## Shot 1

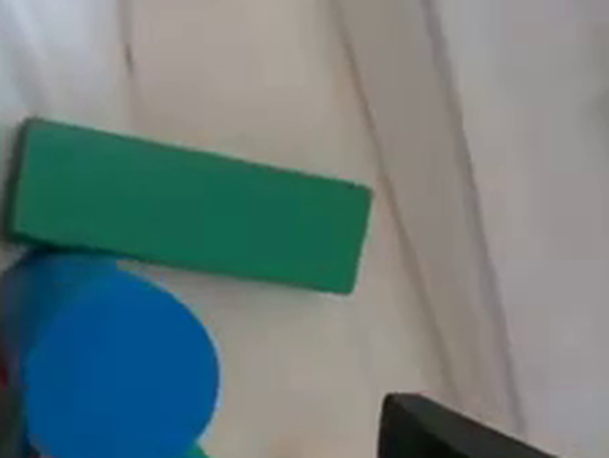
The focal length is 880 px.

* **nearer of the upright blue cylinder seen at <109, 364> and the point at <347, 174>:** the upright blue cylinder seen at <109, 364>
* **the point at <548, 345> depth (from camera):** 233 millimeters
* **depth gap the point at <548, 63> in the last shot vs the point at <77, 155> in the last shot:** 60 millimeters
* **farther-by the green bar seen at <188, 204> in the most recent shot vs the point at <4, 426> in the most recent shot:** 86 millimeters
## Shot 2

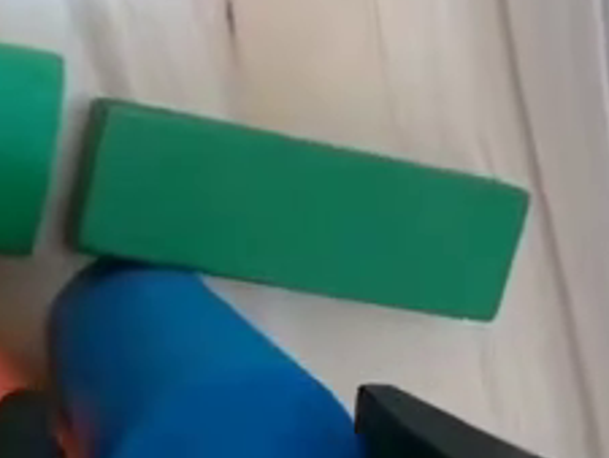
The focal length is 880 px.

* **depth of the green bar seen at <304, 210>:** 143 millimeters
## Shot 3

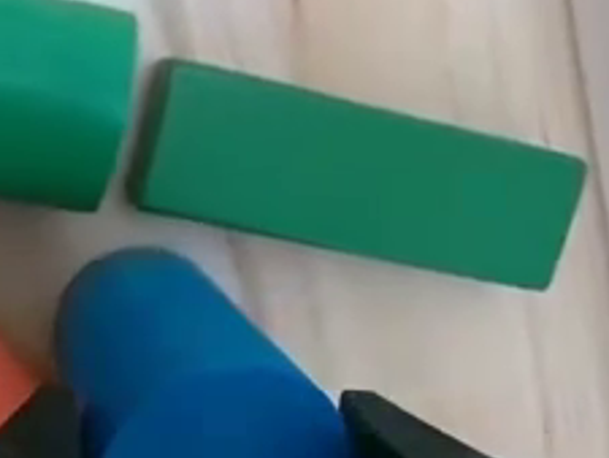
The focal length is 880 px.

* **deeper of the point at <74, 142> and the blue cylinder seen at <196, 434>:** the point at <74, 142>
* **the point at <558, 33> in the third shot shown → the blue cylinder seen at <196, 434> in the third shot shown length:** 111 millimeters
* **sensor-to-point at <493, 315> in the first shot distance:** 225 millimeters
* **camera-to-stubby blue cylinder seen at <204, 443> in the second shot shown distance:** 91 millimeters
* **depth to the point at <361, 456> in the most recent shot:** 94 millimeters
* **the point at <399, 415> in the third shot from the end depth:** 104 millimeters
